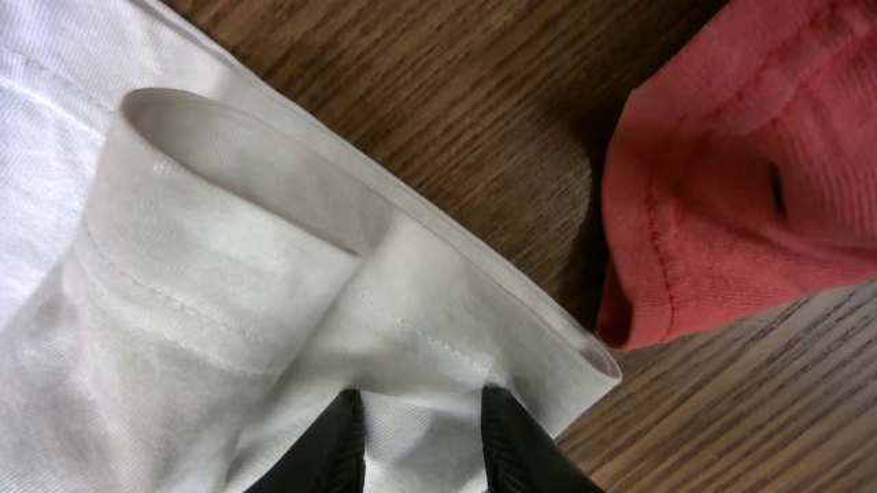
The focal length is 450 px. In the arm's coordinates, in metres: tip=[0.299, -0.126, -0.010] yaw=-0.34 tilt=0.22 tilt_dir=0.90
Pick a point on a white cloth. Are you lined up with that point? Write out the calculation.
White cloth: at (315, 248)
Where the gripper would land: (432, 400)
Error right in the image ≈ -0.024 m
Error up in the image ≈ 0.034 m
Image right, in the arm's axes = (cos(yaw), sin(yaw)) = (cos(-0.34), sin(-0.34)) = (0.943, -0.333)
Image up, in the arm's axes = (-sin(yaw), cos(yaw)) = (0.333, 0.943)
Move = error right × image right + error up × image up = -0.024 × (0.943, -0.333) + 0.034 × (0.333, 0.943) = (-0.011, 0.040) m
Goal = tip + move = (0.299, -0.126) + (-0.011, 0.040) = (0.288, -0.086) m
Length of the move = √((-0.011)² + 0.040²) = 0.041 m
Lined up (within 0.02 m)? 0.041 ≥ 0.02, so no
